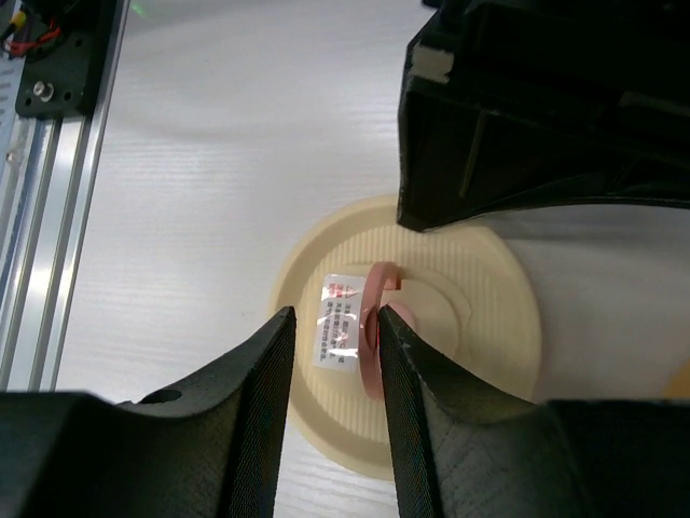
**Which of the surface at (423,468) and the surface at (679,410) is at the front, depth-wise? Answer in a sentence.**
The surface at (679,410) sits closer.

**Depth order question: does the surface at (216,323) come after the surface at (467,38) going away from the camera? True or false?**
true

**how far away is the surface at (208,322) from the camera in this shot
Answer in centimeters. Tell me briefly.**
22.3 cm.

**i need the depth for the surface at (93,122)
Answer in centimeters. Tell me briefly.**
About 28.8 cm from the camera.

